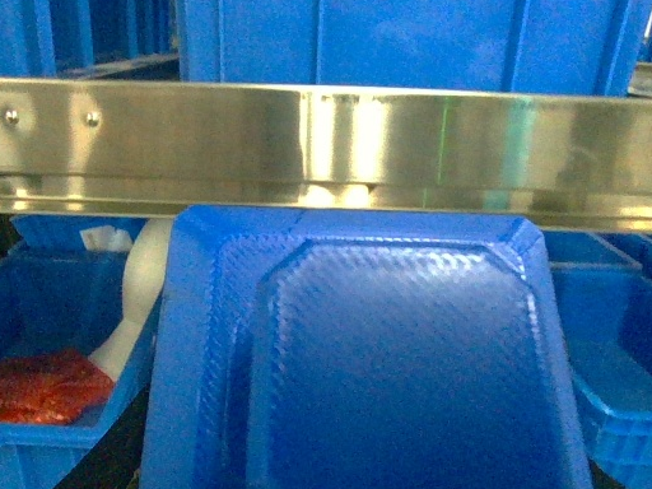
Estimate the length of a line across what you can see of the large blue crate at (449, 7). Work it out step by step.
True size ≈ 31.0 cm
Edge pixels: (178, 7), (650, 7)
Size in pixels = 650 - 178 = 472 px
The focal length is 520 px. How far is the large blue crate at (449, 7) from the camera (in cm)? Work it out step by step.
Depth = focal length * true size / size in pixels = 520 * 31.0 / 472 = 34.2 cm
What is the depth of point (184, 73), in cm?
36.1
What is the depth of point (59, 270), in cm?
102.1
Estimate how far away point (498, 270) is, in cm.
6.4
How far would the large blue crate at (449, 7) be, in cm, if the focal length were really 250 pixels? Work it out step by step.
Depth = focal length * true size / size in pixels = 250 * 31.0 / 472 = 16.4 cm
